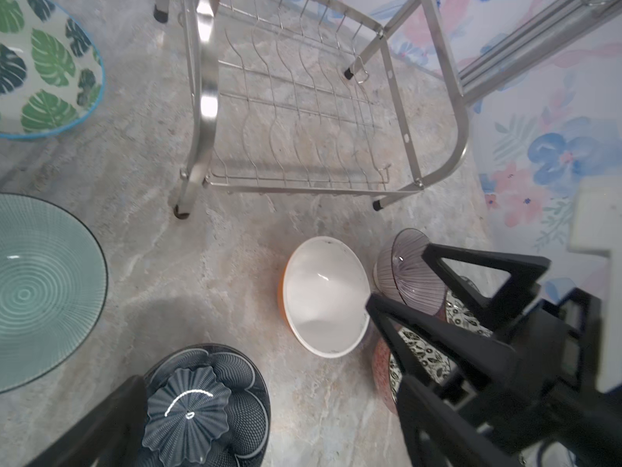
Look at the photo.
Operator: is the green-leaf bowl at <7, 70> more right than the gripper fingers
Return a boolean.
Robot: false
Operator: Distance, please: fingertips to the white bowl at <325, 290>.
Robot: 260 mm
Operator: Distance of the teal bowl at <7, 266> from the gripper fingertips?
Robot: 227 mm
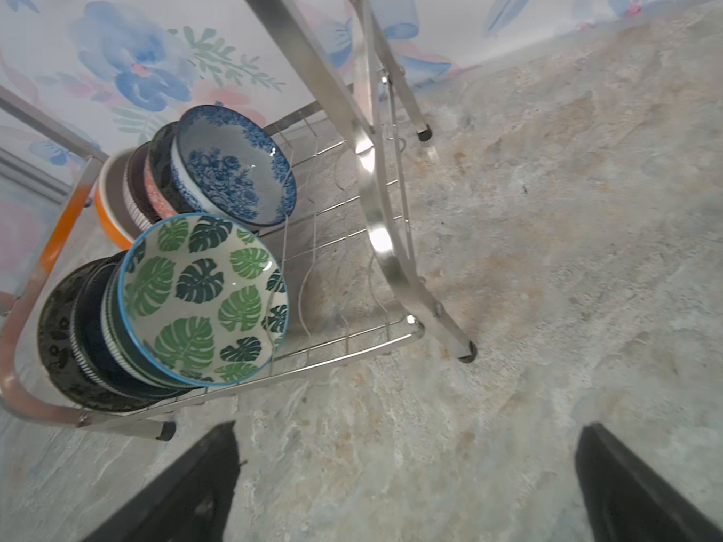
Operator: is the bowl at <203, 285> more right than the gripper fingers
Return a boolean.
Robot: false
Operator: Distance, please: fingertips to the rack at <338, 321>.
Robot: 251 mm
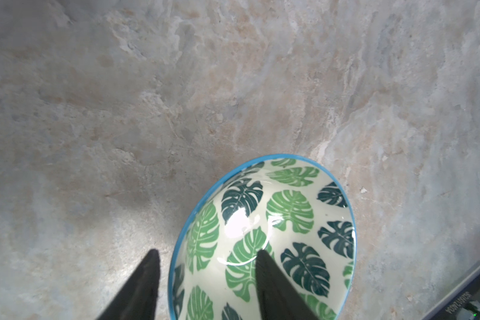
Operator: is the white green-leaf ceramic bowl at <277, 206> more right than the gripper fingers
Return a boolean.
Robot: true
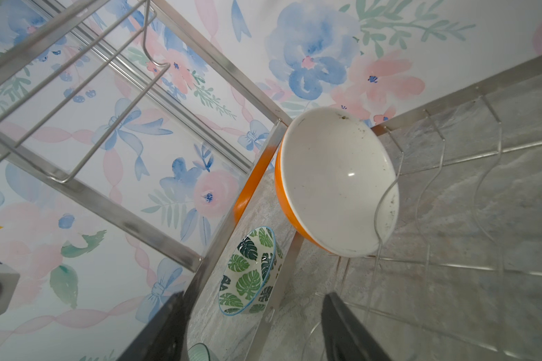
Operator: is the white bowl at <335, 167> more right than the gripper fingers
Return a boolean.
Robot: true
